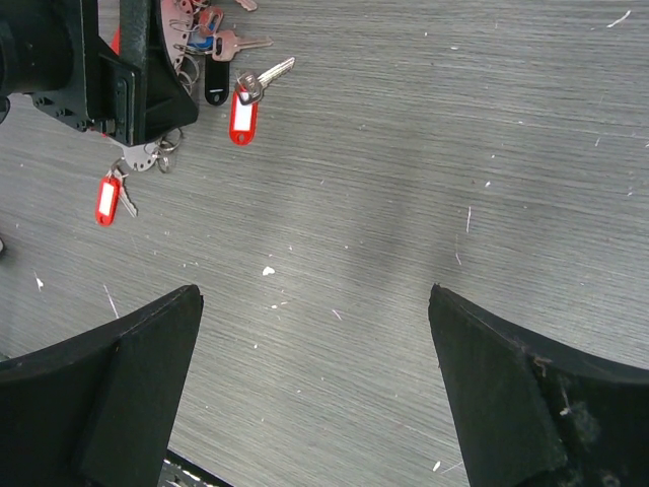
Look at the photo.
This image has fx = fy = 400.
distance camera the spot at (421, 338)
About 0.272 m.

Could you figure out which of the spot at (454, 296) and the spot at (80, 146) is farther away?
The spot at (80, 146).

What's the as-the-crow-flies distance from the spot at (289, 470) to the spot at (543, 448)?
About 0.287 m.

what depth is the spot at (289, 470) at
About 0.317 m.

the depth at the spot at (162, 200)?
About 0.351 m.

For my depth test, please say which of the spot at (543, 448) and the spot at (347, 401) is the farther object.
The spot at (347, 401).

